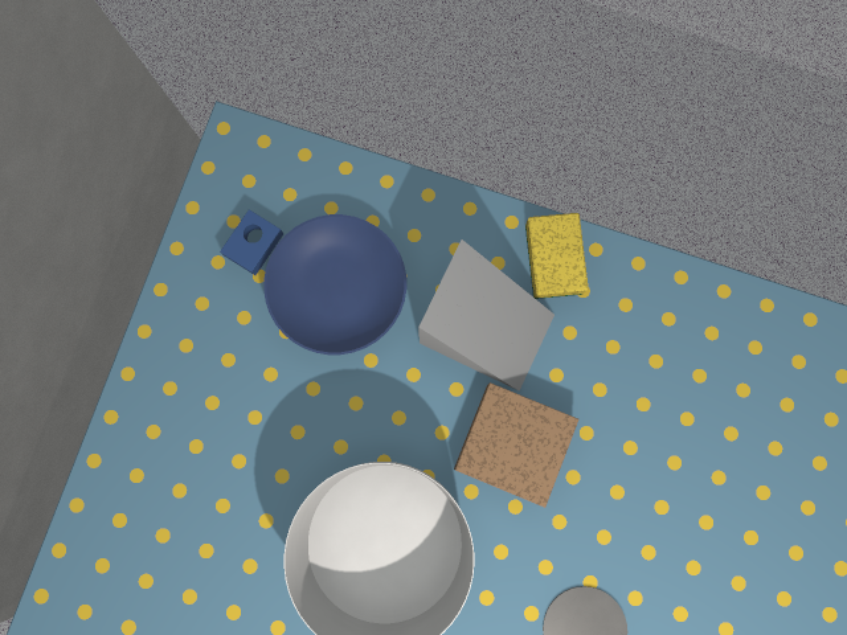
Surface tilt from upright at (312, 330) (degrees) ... 58
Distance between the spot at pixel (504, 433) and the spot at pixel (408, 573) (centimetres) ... 19.7
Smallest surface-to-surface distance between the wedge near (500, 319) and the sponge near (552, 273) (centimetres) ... 0.7
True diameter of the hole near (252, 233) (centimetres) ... 2.3
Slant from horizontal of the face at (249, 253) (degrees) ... 0
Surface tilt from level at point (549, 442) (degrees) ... 0
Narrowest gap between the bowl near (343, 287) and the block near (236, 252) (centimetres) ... 1.2
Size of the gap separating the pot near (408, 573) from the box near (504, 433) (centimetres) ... 2.3
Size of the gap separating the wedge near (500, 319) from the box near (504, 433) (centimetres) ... 0.8
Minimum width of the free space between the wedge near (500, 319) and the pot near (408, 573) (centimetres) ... 13.2
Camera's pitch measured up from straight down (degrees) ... 8
